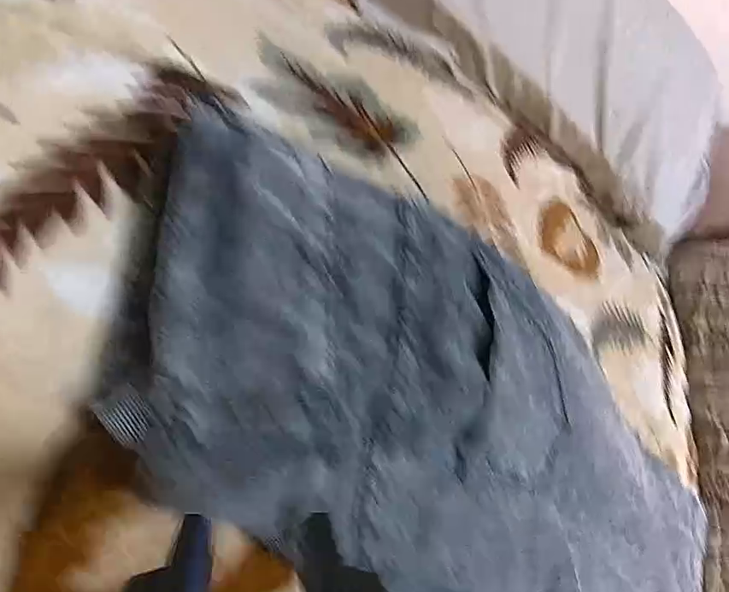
the point at column 113, row 21 distance from lens: 0.263 m
estimated depth of the point at column 610, row 48: 0.597 m
the point at column 144, row 178 z-depth: 0.222 m
point-to-point distance the point at column 144, row 178–the point at column 610, row 48: 0.640 m
farther one between the point at column 2, row 211 and the point at column 584, row 304: the point at column 584, row 304
depth reading for the point at column 294, row 281: 0.201 m
point-to-point distance the point at column 113, row 21–the point at column 294, row 281: 0.211 m
camera range to the point at column 88, row 566: 0.151 m
